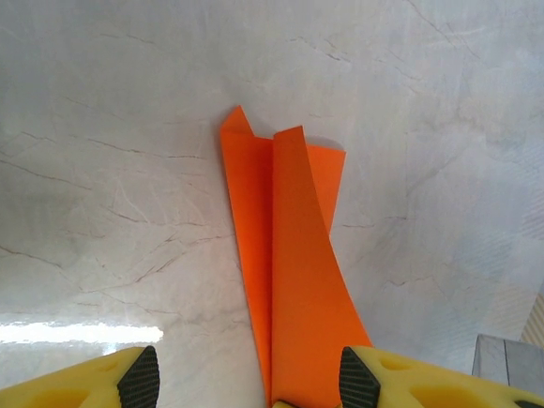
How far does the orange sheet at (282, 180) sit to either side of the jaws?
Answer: Right: 0.014 m
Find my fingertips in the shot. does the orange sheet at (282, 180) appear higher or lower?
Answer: Higher
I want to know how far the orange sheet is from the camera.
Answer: Approximately 0.146 m
